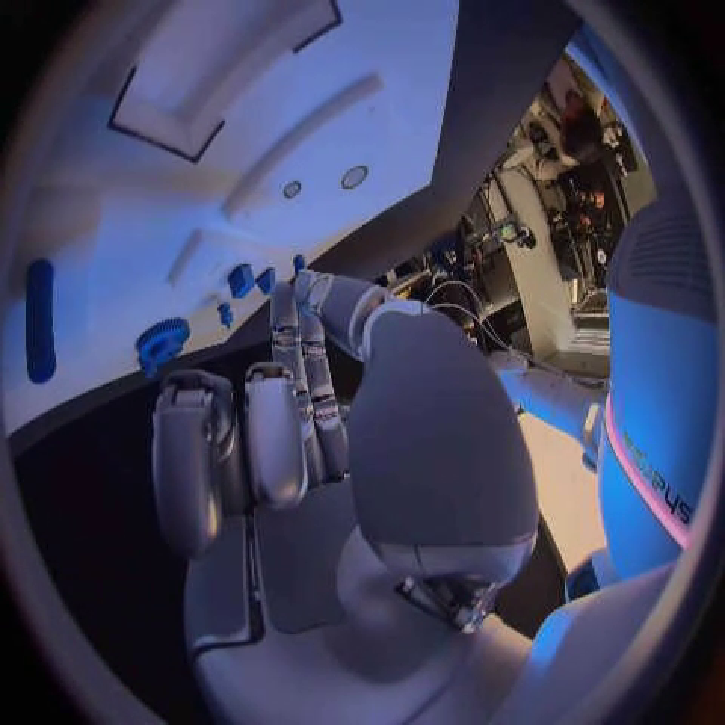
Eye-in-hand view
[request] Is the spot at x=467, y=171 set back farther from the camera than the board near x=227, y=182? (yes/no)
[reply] yes
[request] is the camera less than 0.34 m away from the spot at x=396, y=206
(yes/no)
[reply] yes
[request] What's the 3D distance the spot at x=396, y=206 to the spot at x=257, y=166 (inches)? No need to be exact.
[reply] approximately 7 in
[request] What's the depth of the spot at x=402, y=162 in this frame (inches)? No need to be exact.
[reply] approximately 6 in
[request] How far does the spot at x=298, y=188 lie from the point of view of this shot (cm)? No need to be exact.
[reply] approximately 12 cm
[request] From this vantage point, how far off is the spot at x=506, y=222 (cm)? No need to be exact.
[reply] approximately 96 cm
